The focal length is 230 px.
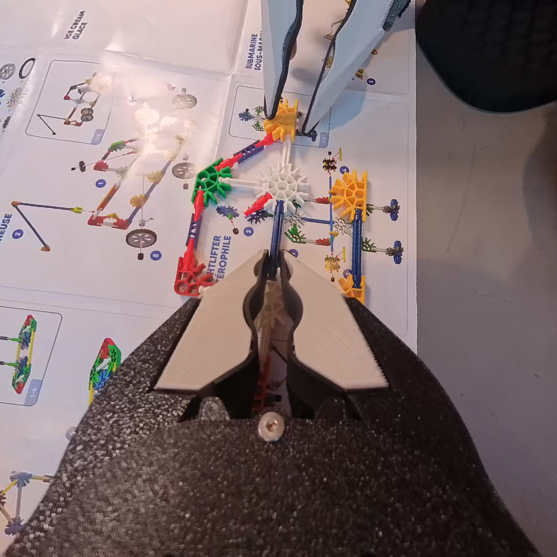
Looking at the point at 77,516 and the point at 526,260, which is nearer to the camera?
the point at 77,516

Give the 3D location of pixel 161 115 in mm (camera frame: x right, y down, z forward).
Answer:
(-87, -122, 174)

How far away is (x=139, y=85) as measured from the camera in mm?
179

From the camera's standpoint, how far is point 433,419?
0.058 meters

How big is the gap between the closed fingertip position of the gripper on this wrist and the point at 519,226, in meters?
0.170

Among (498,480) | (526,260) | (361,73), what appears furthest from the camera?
(361,73)

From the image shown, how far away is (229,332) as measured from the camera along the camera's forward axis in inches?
3.18

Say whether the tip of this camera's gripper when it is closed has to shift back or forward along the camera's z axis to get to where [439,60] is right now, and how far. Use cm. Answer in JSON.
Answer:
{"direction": "forward", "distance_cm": 3.4}

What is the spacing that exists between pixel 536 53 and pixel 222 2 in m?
0.247

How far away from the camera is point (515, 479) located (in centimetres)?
13.1

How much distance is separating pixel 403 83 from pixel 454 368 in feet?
0.707

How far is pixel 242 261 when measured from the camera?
0.153 m

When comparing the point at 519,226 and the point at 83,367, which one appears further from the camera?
the point at 519,226

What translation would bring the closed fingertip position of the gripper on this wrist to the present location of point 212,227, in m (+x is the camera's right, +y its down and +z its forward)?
(-0.044, -0.020, 0.005)

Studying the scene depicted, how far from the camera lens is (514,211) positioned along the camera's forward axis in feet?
0.544

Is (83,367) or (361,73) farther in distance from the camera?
(361,73)

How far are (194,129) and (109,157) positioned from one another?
0.207 feet

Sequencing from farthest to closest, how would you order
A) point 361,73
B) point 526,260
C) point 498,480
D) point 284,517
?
point 361,73, point 526,260, point 498,480, point 284,517

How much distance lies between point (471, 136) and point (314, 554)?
0.823ft

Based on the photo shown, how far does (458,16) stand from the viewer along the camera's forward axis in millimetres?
179

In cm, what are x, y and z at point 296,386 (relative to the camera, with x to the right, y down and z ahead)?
(0.6, 3.5, 7.6)

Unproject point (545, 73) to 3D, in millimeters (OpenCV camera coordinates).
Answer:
(193, -148, 169)

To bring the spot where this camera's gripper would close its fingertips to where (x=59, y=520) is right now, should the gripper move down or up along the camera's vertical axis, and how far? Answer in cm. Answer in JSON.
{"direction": "down", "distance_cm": 5.8}

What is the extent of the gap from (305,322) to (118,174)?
16.9cm

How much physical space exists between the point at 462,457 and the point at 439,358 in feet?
0.362

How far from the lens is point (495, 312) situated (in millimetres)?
150

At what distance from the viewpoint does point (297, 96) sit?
182mm
